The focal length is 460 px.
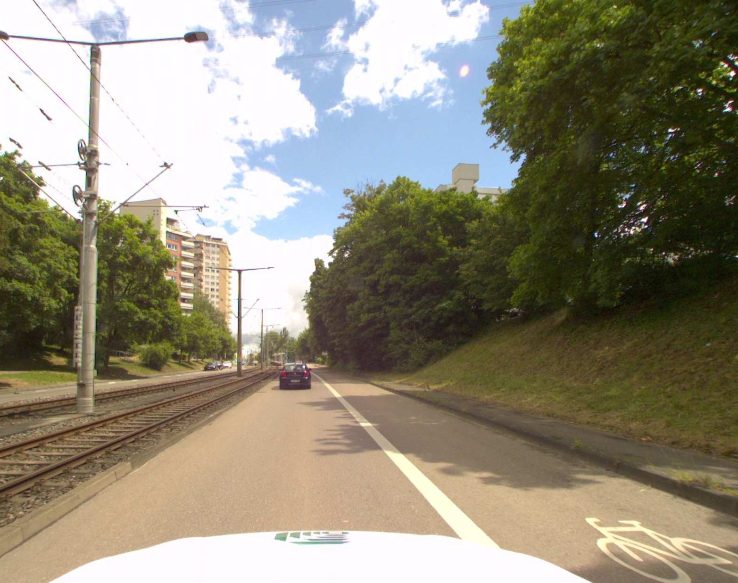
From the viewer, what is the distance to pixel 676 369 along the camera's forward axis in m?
11.3

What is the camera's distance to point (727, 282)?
15.3 m

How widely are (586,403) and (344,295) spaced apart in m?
31.2

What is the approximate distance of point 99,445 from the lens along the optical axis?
7.57m

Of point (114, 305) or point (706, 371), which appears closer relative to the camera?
point (706, 371)

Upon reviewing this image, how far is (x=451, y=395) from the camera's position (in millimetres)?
17540

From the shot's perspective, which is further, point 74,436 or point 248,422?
point 248,422

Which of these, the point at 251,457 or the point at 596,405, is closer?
the point at 251,457

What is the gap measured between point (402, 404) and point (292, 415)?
4.69 meters

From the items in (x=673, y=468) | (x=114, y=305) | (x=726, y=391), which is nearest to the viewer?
(x=673, y=468)

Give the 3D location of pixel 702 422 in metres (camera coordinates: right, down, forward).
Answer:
(5.37, 2.16, 8.09)

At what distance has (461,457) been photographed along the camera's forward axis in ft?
23.3

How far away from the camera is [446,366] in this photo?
87.8 feet

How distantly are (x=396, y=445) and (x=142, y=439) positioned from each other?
4.89 metres

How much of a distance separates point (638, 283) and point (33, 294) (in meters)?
26.1

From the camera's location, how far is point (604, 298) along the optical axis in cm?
1660

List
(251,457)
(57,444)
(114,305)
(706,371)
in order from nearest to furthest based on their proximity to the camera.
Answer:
(251,457)
(57,444)
(706,371)
(114,305)

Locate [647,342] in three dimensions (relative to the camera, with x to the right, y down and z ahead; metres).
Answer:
(7.66, 1.52, 14.01)

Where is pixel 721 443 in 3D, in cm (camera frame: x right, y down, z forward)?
(493, 218, 704)

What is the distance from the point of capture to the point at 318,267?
5951 centimetres

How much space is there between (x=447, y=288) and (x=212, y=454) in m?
30.2

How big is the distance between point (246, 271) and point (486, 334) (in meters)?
23.0

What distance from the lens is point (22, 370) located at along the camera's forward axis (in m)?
33.1
